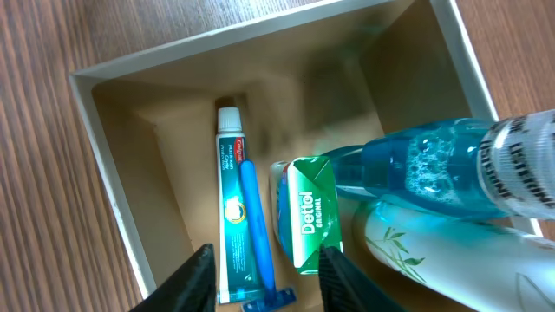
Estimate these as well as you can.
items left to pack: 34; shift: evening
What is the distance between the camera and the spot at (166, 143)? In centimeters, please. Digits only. 21.7
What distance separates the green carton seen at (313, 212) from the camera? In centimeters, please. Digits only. 13.7
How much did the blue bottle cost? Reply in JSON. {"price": null, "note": "can't tell from the photo"}
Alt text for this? An open box on a wooden surface holds several toiletries, seen from above with dark gripper fingers at the bottom edge.
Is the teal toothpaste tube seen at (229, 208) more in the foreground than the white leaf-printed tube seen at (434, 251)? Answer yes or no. no
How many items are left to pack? 34 items
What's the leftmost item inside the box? A teal tube with a white cap
